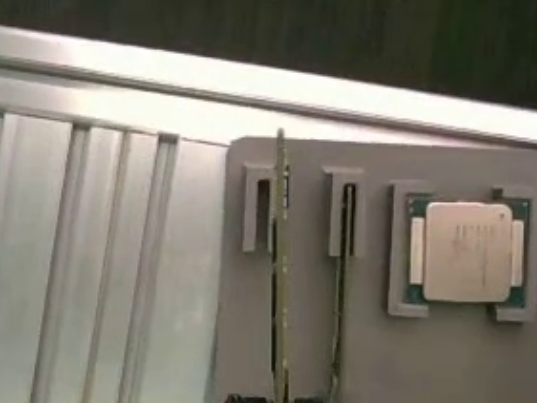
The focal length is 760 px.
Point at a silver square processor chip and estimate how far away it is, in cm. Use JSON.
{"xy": [467, 254], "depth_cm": 32.0}
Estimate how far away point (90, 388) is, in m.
0.341
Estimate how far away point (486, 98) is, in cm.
118.5
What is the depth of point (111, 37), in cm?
117.3
